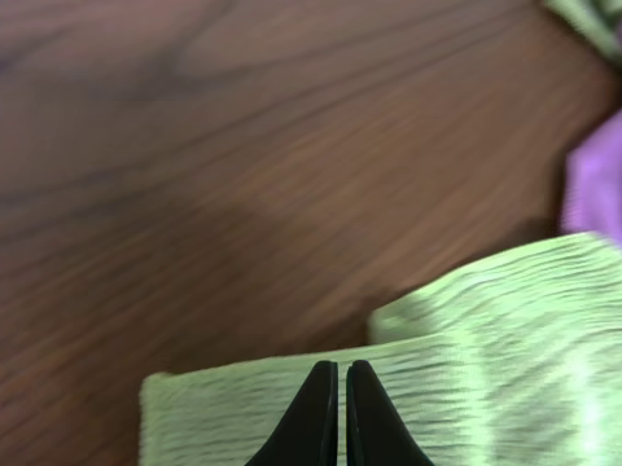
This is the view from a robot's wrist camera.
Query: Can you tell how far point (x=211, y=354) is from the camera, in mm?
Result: 147 mm
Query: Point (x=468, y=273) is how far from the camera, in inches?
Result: 7 in
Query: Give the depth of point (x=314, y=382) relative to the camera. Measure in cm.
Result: 8 cm
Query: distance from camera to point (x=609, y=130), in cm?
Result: 21 cm
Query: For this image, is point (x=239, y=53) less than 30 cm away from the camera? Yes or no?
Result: Yes
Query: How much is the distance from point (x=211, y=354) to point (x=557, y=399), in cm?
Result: 13 cm
